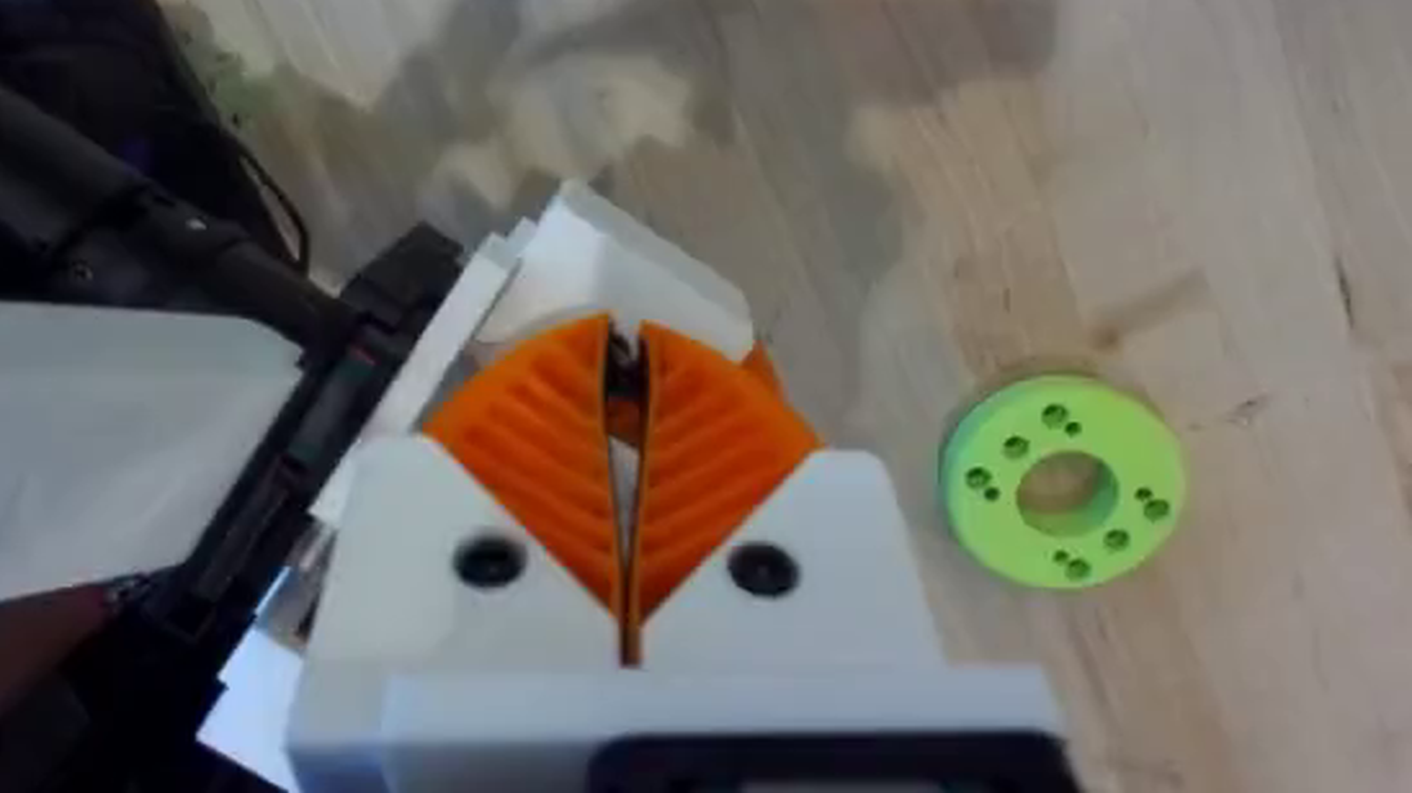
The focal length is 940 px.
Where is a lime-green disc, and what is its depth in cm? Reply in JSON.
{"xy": [1060, 418], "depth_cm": 37.0}
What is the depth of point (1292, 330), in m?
0.365
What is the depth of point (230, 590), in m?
0.219
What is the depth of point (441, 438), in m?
0.144
